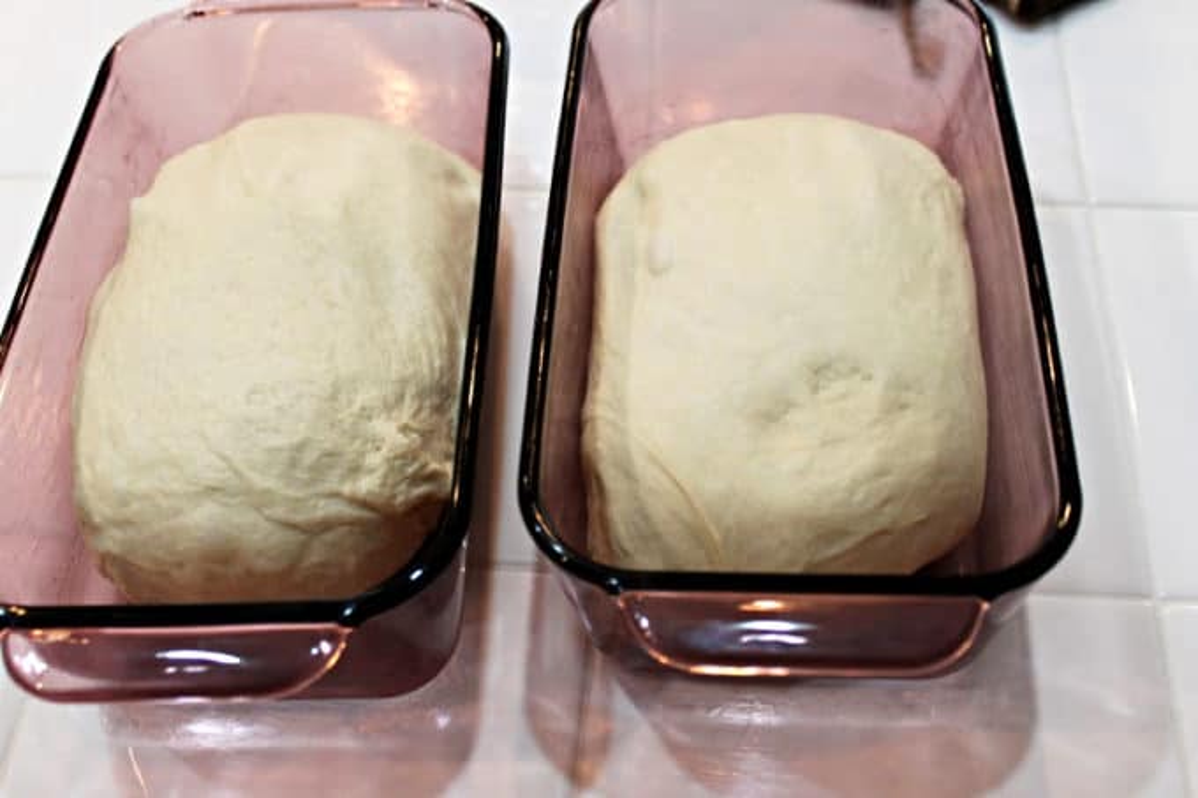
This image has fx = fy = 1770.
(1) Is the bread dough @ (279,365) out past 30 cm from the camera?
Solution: Yes.
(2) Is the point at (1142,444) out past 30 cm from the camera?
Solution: Yes.
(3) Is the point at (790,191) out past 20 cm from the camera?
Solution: Yes.
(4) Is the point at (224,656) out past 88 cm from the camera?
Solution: No.
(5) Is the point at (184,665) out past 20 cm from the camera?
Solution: Yes.
